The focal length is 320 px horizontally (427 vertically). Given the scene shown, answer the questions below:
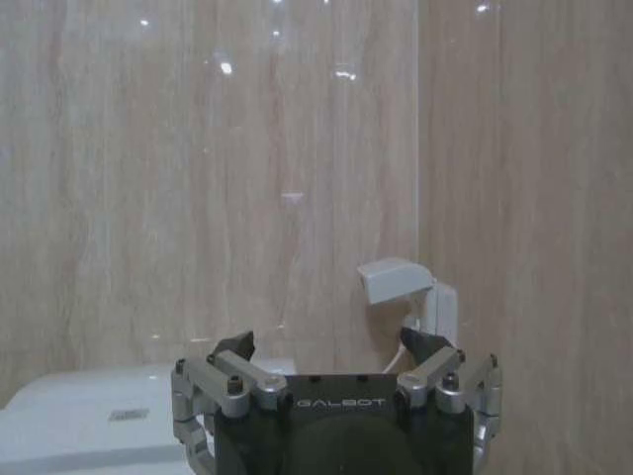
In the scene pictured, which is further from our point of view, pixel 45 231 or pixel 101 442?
pixel 45 231

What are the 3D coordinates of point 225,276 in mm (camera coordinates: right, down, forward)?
(-181, 48, 612)

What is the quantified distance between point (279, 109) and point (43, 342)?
1.770 feet

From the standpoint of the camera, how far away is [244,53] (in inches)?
25.04

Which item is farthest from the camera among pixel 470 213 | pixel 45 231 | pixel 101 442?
pixel 45 231

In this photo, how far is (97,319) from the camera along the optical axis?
58.2 centimetres

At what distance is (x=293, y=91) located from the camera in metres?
0.644

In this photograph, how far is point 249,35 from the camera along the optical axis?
2.096 feet

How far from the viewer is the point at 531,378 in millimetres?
407

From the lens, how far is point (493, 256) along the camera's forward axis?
1.502ft

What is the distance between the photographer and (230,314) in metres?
0.609

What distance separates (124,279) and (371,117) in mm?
536

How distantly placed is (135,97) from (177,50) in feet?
0.343

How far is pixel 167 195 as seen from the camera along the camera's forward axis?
0.607m

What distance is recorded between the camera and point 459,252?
1.750 feet

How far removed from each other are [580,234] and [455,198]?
21.9 cm

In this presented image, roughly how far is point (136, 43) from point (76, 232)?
29.2 centimetres

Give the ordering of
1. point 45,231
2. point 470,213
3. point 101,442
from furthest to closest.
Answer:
1. point 45,231
2. point 470,213
3. point 101,442

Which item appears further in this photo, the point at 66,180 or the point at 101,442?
the point at 66,180

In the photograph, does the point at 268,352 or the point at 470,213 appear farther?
the point at 268,352

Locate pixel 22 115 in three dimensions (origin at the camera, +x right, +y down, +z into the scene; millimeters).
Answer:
(-546, -175, 582)

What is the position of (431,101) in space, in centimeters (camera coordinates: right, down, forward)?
(22.2, -21.0, 63.0)

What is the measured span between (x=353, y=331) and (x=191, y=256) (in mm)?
331
